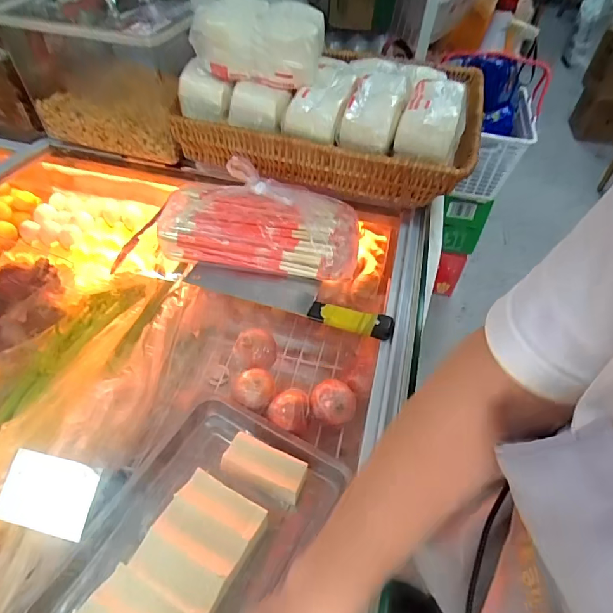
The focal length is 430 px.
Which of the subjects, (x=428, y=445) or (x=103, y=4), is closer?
(x=428, y=445)

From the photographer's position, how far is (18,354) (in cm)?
64.9

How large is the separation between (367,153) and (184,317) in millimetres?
424

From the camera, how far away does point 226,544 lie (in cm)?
53.7

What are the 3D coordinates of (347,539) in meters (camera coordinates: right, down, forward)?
(0.027, 0.154, 0.279)

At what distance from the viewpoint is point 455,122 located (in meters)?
0.524

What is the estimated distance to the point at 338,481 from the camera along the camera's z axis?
61.8cm

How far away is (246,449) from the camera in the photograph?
60.8 cm

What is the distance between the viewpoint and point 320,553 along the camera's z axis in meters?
0.281

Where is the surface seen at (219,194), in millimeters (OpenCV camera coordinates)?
(-123, -156, 598)

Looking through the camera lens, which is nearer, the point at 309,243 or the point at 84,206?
the point at 309,243

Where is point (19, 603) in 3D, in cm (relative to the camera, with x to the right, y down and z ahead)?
(-33.2, 34.3, 47.3)

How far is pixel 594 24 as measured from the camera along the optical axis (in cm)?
220.9

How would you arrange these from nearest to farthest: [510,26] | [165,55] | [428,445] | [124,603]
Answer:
[428,445], [124,603], [165,55], [510,26]

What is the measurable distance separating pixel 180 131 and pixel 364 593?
1.919 feet

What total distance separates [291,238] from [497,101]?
0.841 meters

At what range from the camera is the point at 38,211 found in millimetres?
913

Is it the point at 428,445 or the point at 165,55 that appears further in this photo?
the point at 165,55

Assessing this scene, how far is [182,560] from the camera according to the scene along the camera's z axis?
0.516 meters

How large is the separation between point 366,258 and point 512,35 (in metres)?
0.820

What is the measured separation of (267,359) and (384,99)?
0.446m

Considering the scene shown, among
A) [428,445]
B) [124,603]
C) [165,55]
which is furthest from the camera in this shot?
[165,55]

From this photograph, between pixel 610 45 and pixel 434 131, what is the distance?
2002 mm
